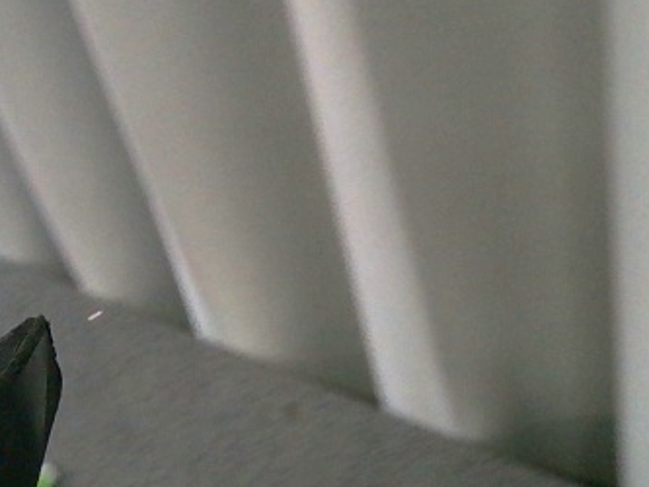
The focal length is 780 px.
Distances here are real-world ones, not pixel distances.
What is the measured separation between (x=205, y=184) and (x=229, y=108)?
0.172 feet

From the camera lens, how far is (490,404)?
43.3 cm

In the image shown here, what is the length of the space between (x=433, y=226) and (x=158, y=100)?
16.1cm

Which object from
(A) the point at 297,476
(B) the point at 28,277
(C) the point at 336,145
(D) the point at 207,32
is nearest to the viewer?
(C) the point at 336,145

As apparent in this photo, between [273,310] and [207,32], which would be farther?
[273,310]

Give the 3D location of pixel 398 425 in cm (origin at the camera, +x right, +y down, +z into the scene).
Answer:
(4.3, 10.6, 46.8)

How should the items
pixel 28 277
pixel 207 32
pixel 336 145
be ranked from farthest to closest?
pixel 28 277, pixel 207 32, pixel 336 145

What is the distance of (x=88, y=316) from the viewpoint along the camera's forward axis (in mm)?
642

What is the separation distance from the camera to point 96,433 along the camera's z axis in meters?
0.516

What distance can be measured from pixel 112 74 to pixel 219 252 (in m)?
0.126

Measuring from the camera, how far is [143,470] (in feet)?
1.577

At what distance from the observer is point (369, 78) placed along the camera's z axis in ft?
1.074

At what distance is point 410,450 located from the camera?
1.492 ft

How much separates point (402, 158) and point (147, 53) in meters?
0.146

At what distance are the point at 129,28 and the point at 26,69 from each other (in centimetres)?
14.2

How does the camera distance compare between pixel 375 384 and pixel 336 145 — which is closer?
pixel 336 145

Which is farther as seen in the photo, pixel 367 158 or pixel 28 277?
pixel 28 277

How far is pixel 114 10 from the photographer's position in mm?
380

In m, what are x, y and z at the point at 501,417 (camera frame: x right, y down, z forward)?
(0.096, 0.094, 0.434)

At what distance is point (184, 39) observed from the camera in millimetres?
388

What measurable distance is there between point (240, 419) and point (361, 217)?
19.7cm

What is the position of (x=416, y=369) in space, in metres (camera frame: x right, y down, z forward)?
(0.049, 0.067, 0.428)

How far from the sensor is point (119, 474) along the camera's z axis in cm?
48.1
